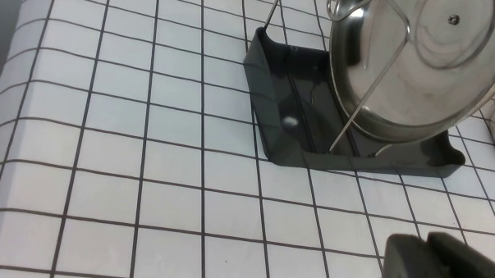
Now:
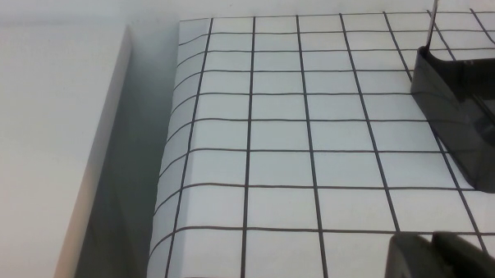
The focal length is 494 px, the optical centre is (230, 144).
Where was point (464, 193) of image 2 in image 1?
[259, 162]
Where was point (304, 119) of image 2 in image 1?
[148, 69]
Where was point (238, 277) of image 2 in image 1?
[61, 213]
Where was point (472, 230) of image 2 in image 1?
[257, 194]
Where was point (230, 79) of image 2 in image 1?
[83, 9]
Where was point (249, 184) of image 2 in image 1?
[86, 127]
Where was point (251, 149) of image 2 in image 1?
[93, 91]
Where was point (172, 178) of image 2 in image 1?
[9, 104]
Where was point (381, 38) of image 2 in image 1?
[232, 1]
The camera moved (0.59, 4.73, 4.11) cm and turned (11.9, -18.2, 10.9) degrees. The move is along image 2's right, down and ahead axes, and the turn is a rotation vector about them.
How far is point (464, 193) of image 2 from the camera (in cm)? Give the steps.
Same point in image 1: (259, 162)
Lens distortion: small
Without the rotation = (259, 162) rotated by (-11.9, 18.2, -10.9) degrees = (442, 250)
Disparity in y = 250 - 193 = 57 px
Pixels from centre = 250 - 144 = 106 px
Depth = (focal length * move down - pixels from centre * move ahead) / disparity = (494 * 4.73 - 106 * 4.11) / 57 = (2336.62 - 435.66) / 57 = 1900.96 / 57 = 33.4 cm
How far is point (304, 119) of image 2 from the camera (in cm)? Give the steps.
Same point in image 1: (148, 69)
Lens distortion: small
Without the rotation = (148, 69) rotated by (-11.9, 18.2, -10.9) degrees = (303, 174)
Disparity in y = 174 - 119 = 55 px
Pixels from centre = 174 - 144 = 30 px
Depth = (focal length * move down - pixels from centre * move ahead) / disparity = (494 * 4.73 - 30 * 4.11) / 55 = (2336.62 - 123.3) / 55 = 2213.32 / 55 = 40.2 cm
